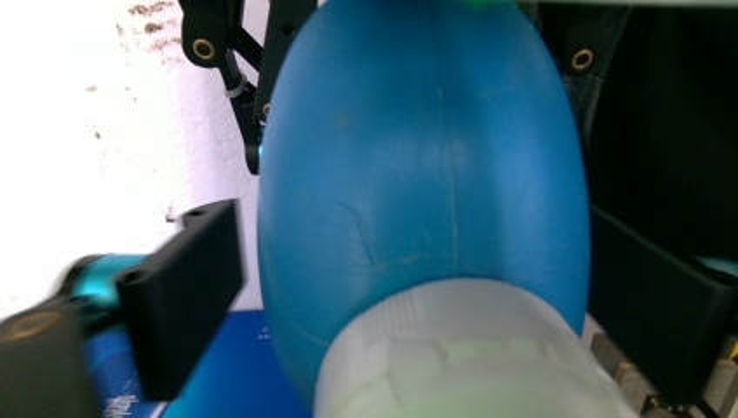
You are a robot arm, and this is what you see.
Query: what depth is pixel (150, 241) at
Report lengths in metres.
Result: Roughly 0.295 m.
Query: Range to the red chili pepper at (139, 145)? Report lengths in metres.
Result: No red chili pepper in this image.
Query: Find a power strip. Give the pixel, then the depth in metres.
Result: Power strip not found.
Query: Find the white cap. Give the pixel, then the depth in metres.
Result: (462, 357), 0.042 m
